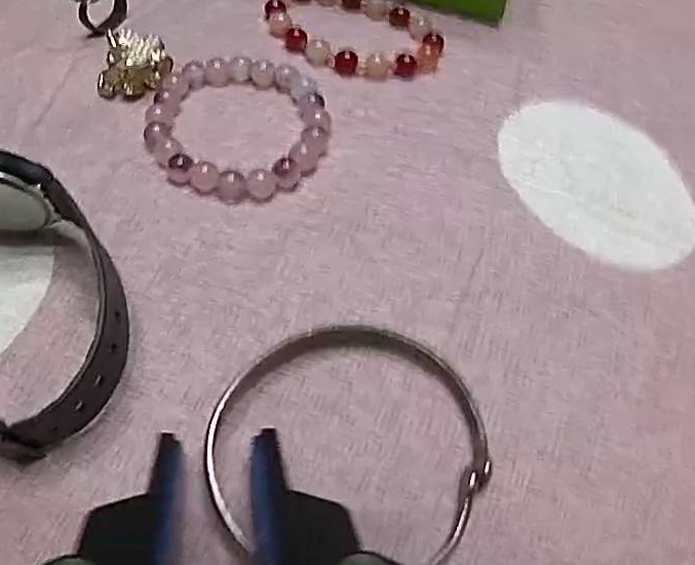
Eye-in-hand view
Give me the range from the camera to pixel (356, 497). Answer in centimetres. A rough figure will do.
About 13 centimetres from the camera.
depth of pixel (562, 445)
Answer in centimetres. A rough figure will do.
The camera is 14 centimetres from pixel (562, 445).
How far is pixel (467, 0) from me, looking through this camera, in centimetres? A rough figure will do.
Maybe 22 centimetres.
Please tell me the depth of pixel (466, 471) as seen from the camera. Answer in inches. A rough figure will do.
5 inches.
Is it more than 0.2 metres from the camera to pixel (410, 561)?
no
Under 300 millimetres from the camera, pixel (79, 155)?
yes
